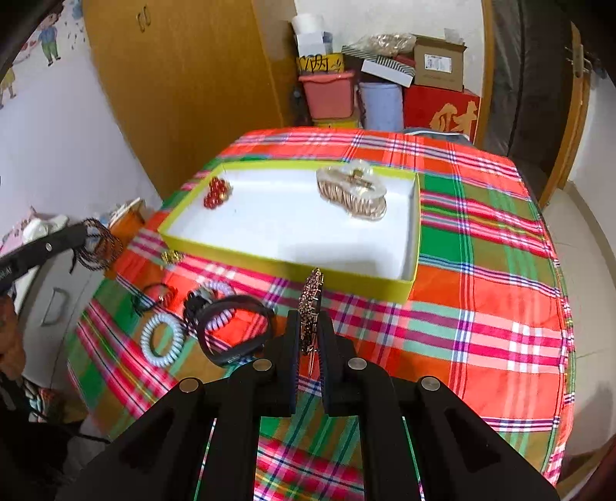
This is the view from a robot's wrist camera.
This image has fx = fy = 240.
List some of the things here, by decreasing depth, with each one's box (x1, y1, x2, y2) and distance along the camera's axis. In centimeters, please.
- red box: [403, 84, 480, 141], 80.7 cm
- pink plastic bucket: [299, 71, 354, 119], 79.1 cm
- red bead hair tie: [203, 177, 231, 210], 29.7 cm
- white yellow box: [158, 160, 420, 303], 26.3 cm
- gold hair clip: [161, 250, 183, 266], 25.8 cm
- gold hair clip: [316, 161, 387, 221], 22.3 cm
- black hair tie: [131, 282, 177, 316], 22.2 cm
- spiral hair tie: [141, 313, 184, 367], 19.7 cm
- spiral hair tie: [202, 280, 235, 333], 19.3 cm

